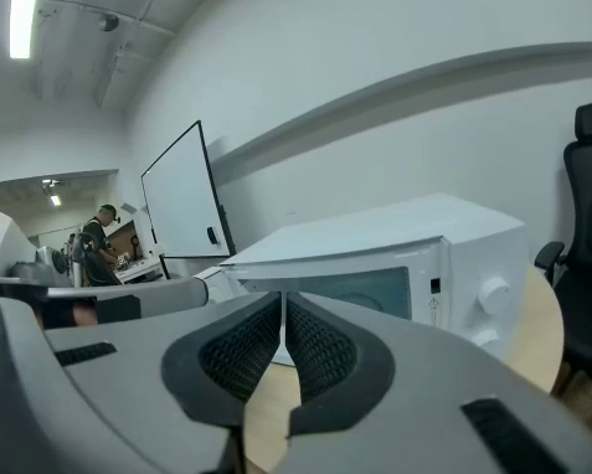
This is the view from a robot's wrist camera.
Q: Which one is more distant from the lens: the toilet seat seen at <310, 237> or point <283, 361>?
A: not visible
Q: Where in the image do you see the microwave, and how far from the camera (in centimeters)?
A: <390, 263>, 22.3 centimeters
